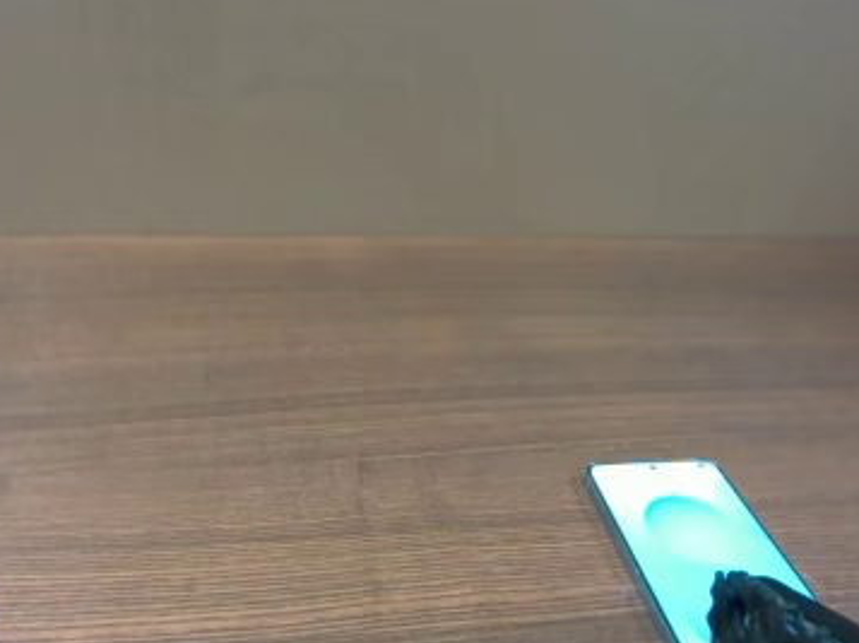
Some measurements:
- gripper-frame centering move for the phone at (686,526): 0.148 m right, 0.164 m down
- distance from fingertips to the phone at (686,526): 0.306 m
